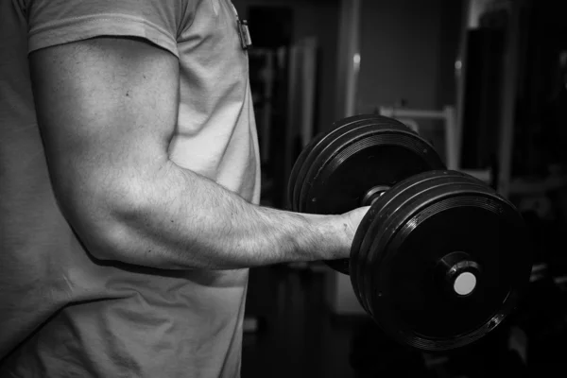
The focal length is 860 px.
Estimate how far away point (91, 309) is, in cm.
103.1
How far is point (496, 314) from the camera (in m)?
1.110
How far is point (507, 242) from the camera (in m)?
1.077
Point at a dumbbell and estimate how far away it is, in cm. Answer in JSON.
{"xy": [416, 233], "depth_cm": 102.7}
